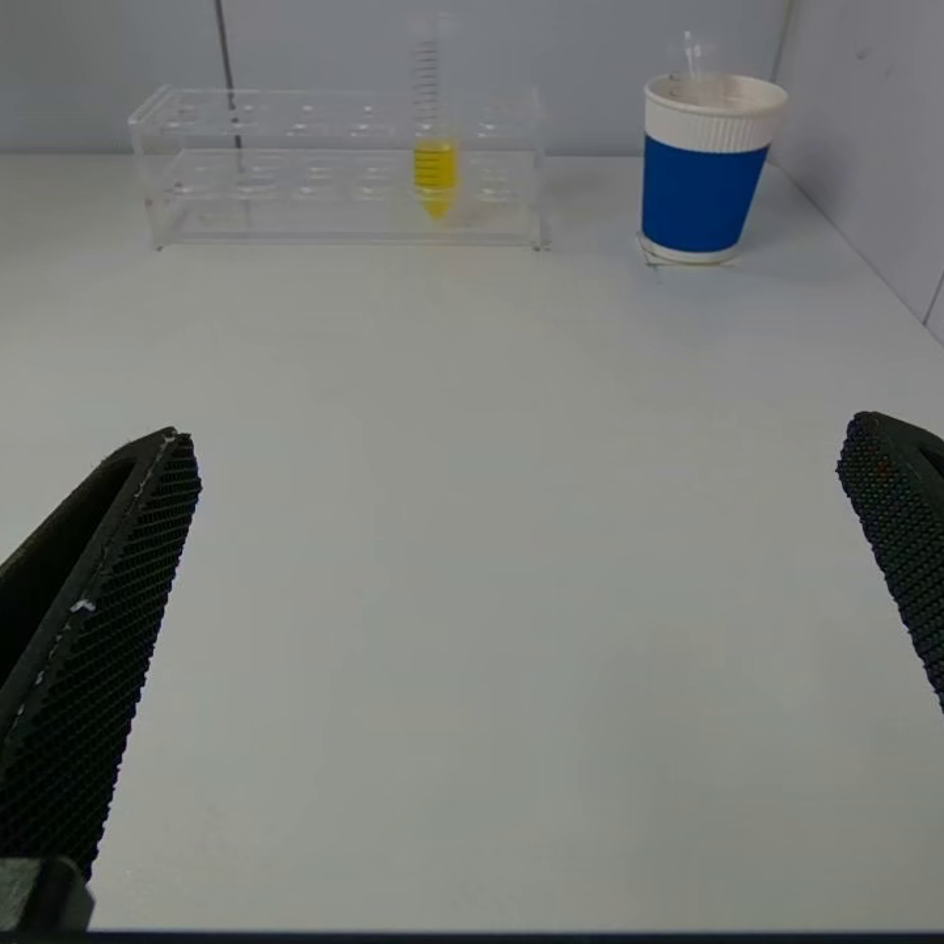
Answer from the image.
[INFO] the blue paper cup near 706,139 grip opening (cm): 6.3
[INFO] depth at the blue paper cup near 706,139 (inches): 17.7
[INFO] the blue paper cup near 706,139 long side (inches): 4.3
